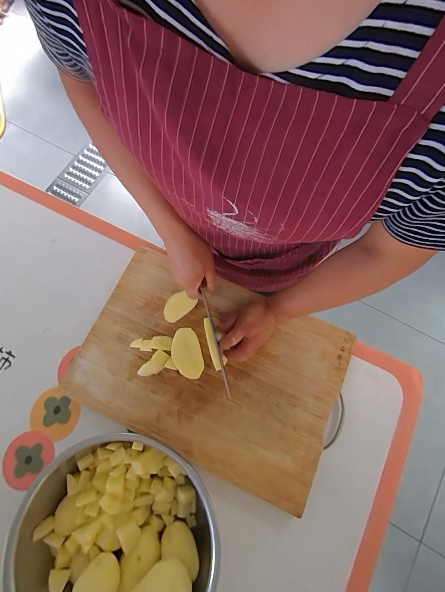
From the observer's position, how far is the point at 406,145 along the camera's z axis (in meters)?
0.151

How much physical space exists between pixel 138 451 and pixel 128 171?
0.448m

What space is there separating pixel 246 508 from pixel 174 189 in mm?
592

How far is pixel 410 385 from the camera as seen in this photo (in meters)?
0.531

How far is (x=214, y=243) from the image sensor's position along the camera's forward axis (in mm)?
396

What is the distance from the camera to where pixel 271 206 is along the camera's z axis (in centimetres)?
21.0

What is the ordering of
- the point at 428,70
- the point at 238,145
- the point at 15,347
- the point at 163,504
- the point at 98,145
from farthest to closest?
the point at 15,347 > the point at 163,504 > the point at 98,145 > the point at 238,145 > the point at 428,70

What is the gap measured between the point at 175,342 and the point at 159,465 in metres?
0.211

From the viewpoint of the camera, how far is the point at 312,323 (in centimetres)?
54.1

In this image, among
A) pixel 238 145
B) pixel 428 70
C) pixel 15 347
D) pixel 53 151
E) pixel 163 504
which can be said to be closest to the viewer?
pixel 428 70

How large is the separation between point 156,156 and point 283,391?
1.469 feet

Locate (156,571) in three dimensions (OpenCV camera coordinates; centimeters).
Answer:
(-9.8, 41.1, 39.1)

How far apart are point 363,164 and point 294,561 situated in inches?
24.31

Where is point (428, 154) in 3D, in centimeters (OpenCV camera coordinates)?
(12.0, -8.2, 15.2)

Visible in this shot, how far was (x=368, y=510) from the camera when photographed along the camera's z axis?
47.0 cm

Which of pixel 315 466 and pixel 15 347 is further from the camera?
pixel 15 347

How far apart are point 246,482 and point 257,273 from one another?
0.410 m

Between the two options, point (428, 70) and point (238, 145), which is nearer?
point (428, 70)

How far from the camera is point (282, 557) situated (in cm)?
46.1

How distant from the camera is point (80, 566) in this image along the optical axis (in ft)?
1.360

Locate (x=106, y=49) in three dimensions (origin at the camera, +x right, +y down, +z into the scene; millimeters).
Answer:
(-80, -171, 181)

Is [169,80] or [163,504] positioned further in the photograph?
[163,504]

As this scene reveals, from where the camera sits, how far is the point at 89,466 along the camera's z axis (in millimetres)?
448
